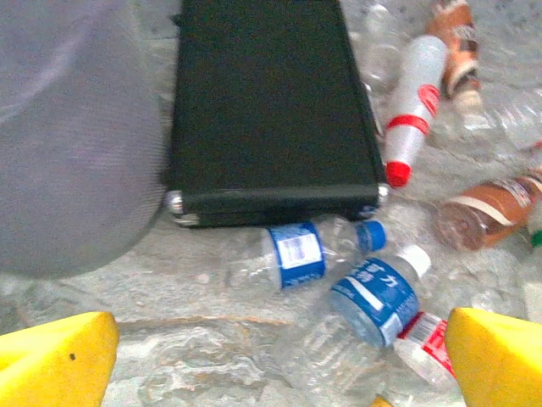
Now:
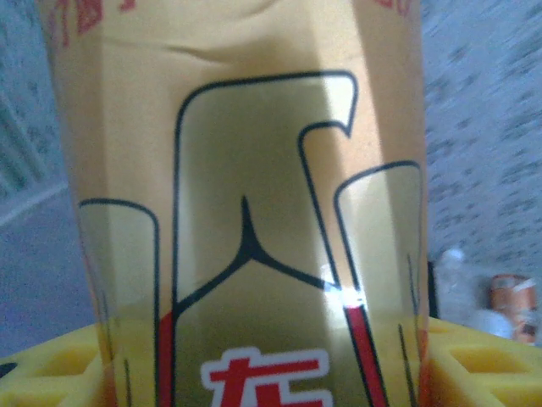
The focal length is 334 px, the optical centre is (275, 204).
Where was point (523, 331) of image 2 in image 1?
[460, 49]
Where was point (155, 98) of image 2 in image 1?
out of view
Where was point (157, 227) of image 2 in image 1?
out of view
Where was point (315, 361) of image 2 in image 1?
moved
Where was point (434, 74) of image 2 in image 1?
out of view
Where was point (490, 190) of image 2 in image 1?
out of view
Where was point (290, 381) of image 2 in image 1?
moved
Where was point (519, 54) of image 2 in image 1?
out of view
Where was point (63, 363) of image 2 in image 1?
out of view
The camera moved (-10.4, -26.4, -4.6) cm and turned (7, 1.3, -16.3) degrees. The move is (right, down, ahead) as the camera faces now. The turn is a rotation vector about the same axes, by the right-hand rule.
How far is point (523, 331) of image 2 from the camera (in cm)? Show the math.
Same point in image 1: (460, 49)
Lens distortion: small
Corrected for the turn = (460, 49) rotated by (-7, -1.3, 16.3) degrees = (472, 150)
Disparity in y = 150 - 331 = -181 px
Pixels from centre = 150 - 204 = -54 px
Depth = (focal length * move down - pixels from centre * move ahead) / disparity = (334 * (-26.4) - (-54) * (-4.6)) / (-181) = (-8817.6 - 248.4) / (-181) = -9066 / (-181) = 50.1 cm
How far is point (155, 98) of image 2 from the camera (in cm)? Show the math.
Same point in image 1: out of view, so can't triangulate
Estimated depth: about 5.2 cm
